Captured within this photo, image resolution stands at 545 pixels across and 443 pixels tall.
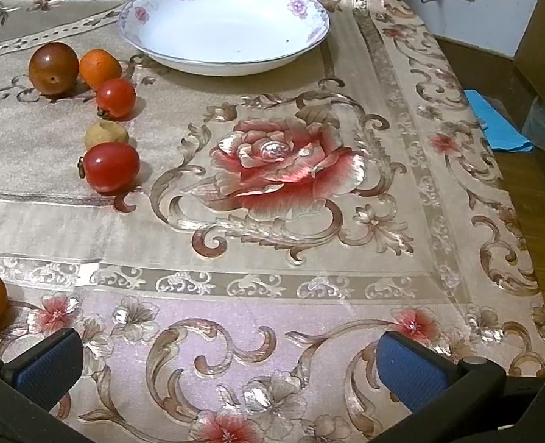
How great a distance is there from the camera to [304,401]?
0.192 meters

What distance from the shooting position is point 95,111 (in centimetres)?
30.8

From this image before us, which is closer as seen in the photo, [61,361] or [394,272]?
[61,361]

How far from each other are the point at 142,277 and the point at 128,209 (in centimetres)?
4.8

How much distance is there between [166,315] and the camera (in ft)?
0.697

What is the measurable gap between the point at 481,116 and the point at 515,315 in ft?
2.573

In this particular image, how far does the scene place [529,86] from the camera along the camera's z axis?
0.842 metres

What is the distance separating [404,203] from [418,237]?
2.7 cm

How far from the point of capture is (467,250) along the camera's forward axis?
9.99 inches

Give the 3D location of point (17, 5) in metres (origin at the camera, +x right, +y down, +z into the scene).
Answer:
(-0.285, -0.250, 0.412)

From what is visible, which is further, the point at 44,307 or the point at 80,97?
the point at 80,97

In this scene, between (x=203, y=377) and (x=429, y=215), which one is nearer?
(x=203, y=377)

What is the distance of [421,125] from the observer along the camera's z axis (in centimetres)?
32.9

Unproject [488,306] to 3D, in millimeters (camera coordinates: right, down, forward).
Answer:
(122, 47, 230)

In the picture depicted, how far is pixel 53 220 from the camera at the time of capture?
0.793 ft

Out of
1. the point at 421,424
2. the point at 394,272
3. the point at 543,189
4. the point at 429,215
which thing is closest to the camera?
the point at 421,424

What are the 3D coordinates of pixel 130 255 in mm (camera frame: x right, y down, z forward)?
(-76, 18, 233)

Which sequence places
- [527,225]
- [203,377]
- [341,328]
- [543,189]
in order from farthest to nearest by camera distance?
1. [543,189]
2. [527,225]
3. [341,328]
4. [203,377]

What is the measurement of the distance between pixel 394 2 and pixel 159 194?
14.72 inches

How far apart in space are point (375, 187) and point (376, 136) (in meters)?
0.054

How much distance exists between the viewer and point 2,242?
8.90 inches

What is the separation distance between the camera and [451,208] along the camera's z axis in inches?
10.83

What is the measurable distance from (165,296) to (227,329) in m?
0.036
